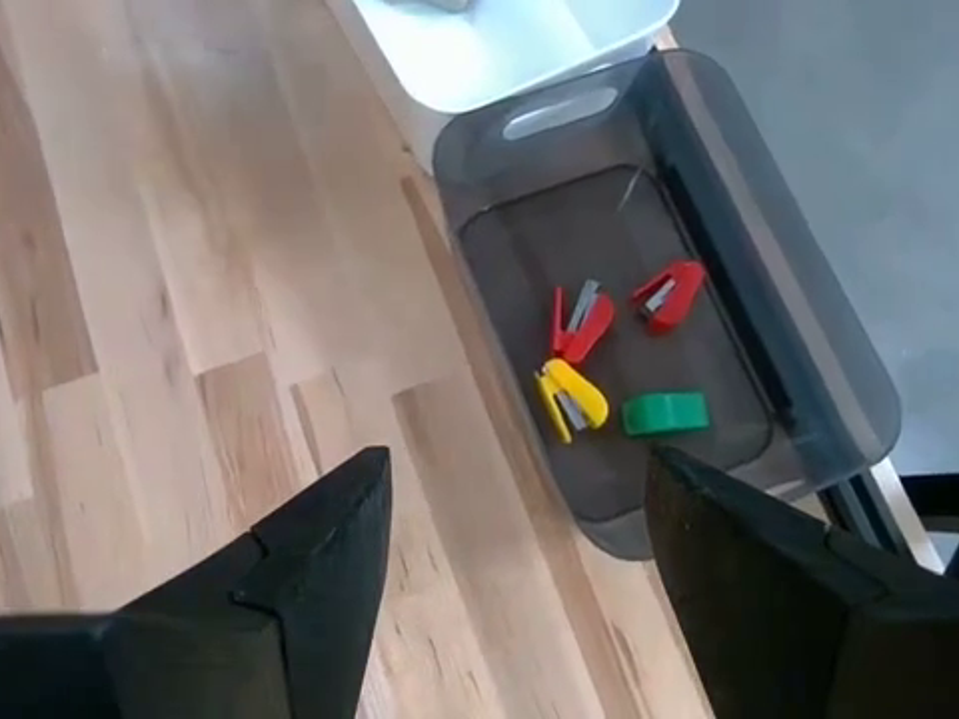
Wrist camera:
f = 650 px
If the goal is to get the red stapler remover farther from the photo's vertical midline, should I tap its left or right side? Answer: Left.
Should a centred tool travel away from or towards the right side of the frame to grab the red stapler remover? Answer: Towards.
